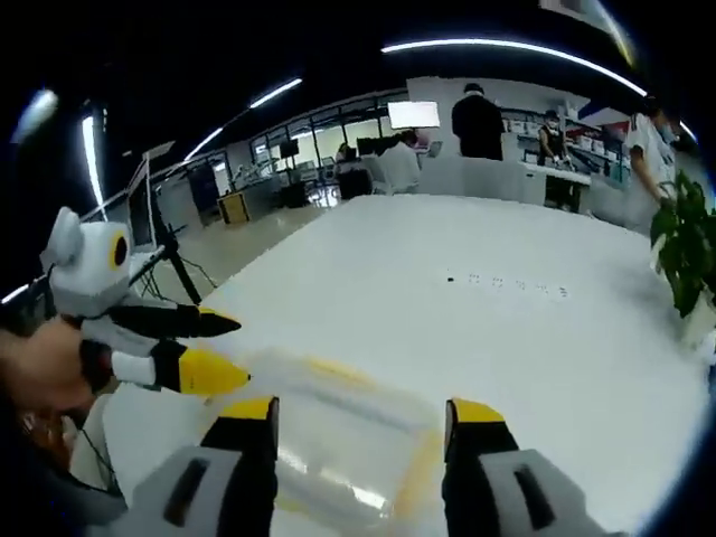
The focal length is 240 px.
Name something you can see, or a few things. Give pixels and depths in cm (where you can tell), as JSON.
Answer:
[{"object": "container", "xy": [347, 442], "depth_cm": 19.0}, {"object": "potted plant", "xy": [682, 252]}, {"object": "tripod", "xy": [157, 229]}]

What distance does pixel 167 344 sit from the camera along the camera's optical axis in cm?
11.9

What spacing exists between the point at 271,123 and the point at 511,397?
695.3 cm

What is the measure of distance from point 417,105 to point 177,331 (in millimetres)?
2991

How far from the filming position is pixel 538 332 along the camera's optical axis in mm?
242

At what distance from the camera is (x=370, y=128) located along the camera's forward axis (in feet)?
14.801

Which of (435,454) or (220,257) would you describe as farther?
(220,257)

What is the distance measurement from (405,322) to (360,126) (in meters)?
5.690

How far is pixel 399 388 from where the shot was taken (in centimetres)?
23.3

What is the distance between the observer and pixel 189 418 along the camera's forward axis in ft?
0.714

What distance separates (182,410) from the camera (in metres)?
0.229

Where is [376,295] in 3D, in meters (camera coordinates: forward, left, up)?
(0.377, -0.029, -0.013)

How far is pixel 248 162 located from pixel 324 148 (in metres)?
2.195

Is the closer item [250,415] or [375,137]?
[250,415]

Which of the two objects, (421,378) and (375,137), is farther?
(375,137)

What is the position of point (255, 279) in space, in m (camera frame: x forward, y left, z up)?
(0.515, 0.240, 0.020)

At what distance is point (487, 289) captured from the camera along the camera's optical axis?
0.339m

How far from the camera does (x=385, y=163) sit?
1935 millimetres
